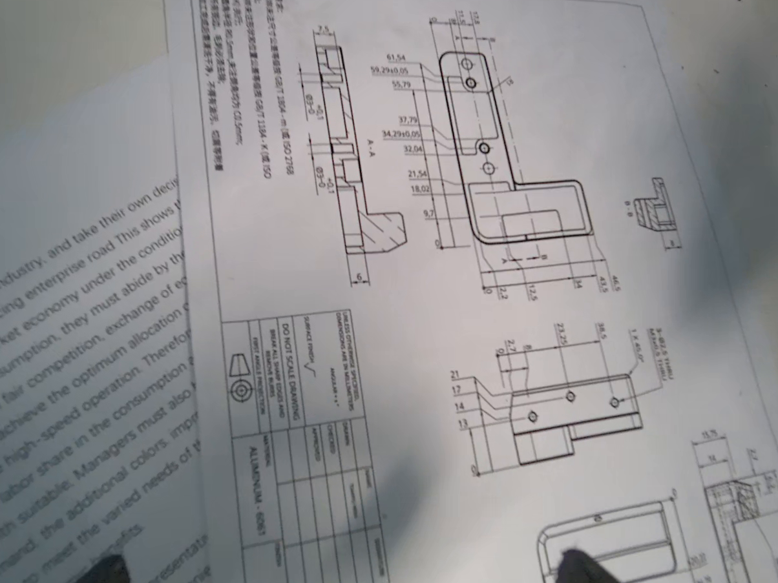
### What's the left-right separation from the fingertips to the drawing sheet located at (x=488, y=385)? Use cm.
4.8 right

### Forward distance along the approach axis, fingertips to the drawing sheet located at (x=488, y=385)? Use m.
0.052

